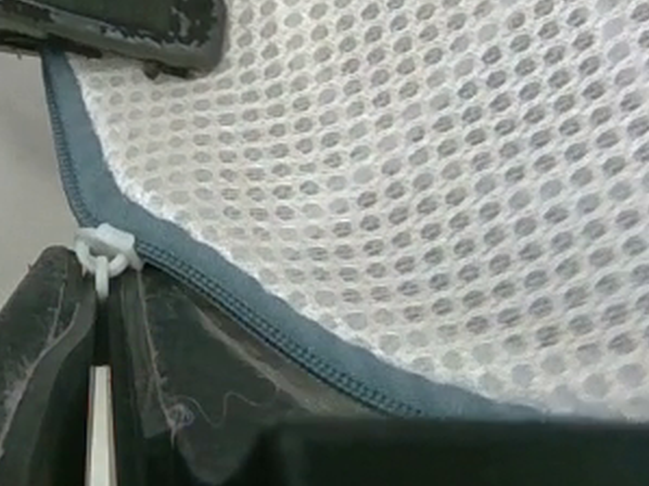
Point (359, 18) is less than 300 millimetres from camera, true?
yes
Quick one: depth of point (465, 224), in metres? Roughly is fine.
0.13 metres.
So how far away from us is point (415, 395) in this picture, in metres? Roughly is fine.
Roughly 0.12 metres.
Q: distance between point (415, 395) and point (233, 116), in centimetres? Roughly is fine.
Around 5 centimetres.
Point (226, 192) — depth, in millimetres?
It's roughly 134 millimetres from the lens.
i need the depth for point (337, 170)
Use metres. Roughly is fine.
Its depth is about 0.14 metres.
